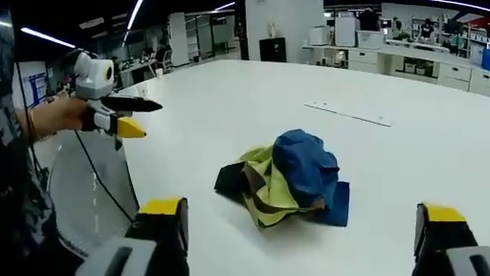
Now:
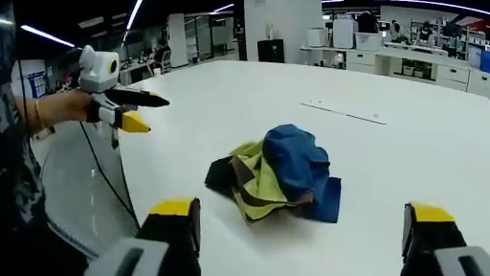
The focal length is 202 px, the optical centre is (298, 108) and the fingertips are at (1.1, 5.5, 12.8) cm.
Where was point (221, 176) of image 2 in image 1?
[232, 182]
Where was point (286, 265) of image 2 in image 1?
[298, 269]
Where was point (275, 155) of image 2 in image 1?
[285, 162]
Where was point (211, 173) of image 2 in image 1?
[221, 179]
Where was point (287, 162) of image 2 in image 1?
[297, 169]
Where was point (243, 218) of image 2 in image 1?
[255, 223]
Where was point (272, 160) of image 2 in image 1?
[282, 166]
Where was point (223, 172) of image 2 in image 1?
[234, 178]
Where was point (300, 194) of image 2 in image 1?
[311, 200]
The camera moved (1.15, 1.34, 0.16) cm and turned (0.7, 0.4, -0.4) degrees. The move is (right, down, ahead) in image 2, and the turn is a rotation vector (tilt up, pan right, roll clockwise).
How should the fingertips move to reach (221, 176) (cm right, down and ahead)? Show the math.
In image 1: (232, 182)
Lens distortion: too large to triangulate
Estimated depth: about 32.2 cm
Right of the camera: about -13.4 cm
Down from the camera: about 11.8 cm
Offset = (right, down, depth) - fingertips = (-13.4, 11.8, 32.2) - (1.1, 5.5, 12.8) = (-14.5, 6.3, 19.4) cm
Between the fingers? no
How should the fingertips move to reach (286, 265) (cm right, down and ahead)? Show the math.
In image 1: (298, 269)
Lens distortion: too large to triangulate
Estimated depth: about 18.4 cm
Right of the camera: about -1.4 cm
Down from the camera: about 18.3 cm
Offset = (right, down, depth) - fingertips = (-1.4, 18.3, 18.4) - (1.1, 5.5, 12.8) = (-2.5, 12.8, 5.6) cm
Between the fingers? no
